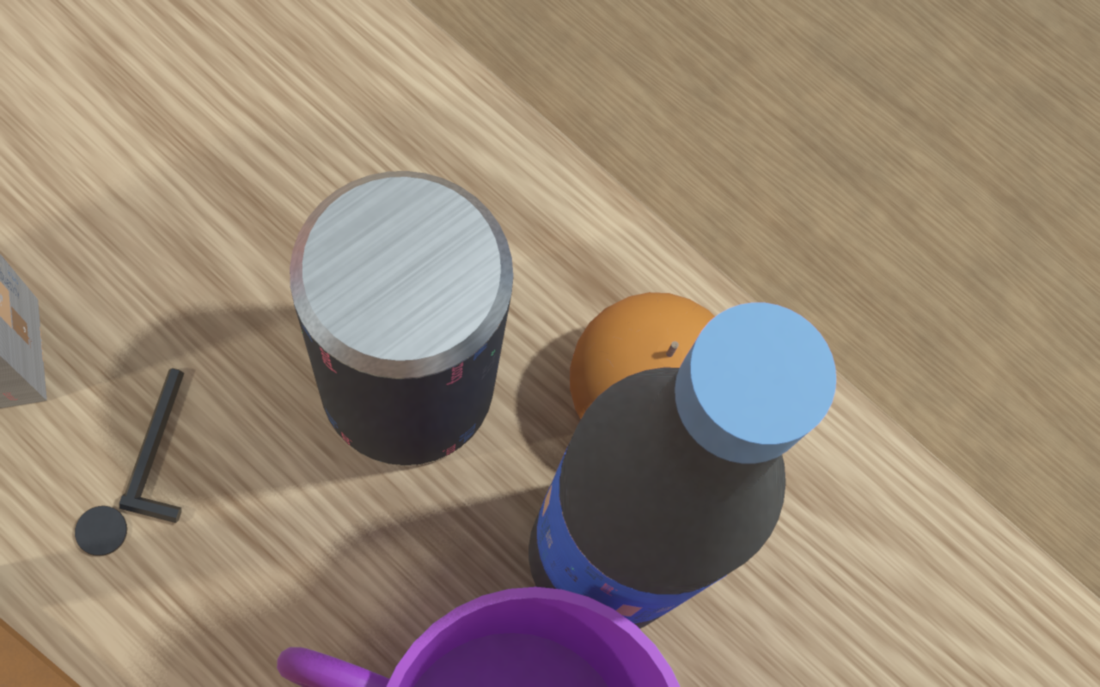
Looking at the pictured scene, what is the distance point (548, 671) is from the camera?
45.6 centimetres

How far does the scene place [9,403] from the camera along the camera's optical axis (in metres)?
0.467

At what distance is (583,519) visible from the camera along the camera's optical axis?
33.7 centimetres

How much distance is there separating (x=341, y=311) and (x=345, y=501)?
12.6 cm

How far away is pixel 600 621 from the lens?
1.227ft

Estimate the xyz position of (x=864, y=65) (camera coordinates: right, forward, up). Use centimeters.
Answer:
(32.0, 129.5, 28.3)

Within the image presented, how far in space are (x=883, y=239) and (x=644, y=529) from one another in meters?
0.974

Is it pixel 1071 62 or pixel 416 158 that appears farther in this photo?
pixel 1071 62

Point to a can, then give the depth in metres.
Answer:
[403, 313], 0.369 metres

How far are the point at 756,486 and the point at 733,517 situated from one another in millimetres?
11

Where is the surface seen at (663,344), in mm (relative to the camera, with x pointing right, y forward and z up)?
(40, 441, 0)

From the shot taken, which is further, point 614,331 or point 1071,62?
point 1071,62

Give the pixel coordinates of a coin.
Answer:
(100, 531)

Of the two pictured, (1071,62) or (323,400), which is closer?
(323,400)

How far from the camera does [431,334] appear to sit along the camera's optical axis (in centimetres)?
36.8

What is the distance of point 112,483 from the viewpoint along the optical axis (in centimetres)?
46.6

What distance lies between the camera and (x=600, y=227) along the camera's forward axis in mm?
517

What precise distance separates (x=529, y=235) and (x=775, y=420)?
0.271 meters

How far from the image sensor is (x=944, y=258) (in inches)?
48.59
